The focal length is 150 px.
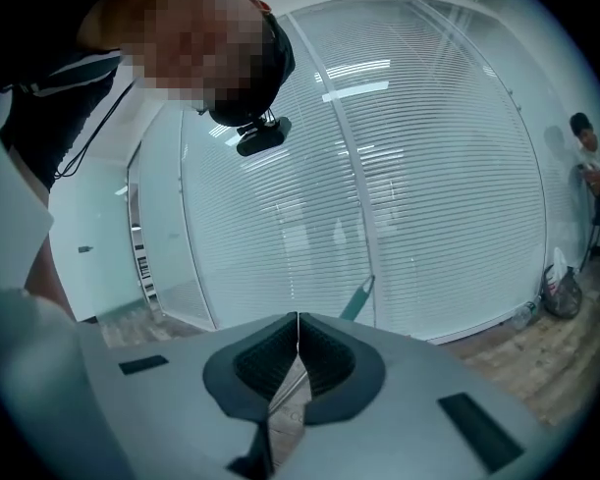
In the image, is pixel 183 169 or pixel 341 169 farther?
pixel 183 169

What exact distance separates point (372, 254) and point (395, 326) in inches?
12.99

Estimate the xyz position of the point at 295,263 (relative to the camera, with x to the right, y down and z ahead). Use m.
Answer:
(-0.021, 0.102, 0.631)

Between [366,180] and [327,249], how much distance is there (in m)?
0.303

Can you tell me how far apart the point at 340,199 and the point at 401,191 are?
0.741 ft

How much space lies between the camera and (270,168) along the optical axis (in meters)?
0.596

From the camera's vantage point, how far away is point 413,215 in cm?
45.6

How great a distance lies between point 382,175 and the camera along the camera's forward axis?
0.471 m

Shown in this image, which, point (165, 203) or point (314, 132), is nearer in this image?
point (314, 132)

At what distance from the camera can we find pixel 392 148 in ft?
1.445

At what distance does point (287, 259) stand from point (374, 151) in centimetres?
55.5

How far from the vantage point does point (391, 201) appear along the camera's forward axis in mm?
477

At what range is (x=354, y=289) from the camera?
22.22 inches

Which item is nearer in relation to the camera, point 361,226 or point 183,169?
point 361,226

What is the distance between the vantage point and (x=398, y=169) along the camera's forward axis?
0.448 meters

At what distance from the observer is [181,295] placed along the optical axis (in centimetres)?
96.8

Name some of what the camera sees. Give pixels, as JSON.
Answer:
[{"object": "teal grip", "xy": [358, 296]}]

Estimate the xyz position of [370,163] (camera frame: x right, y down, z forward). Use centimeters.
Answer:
(25.9, -27.9, 47.7)
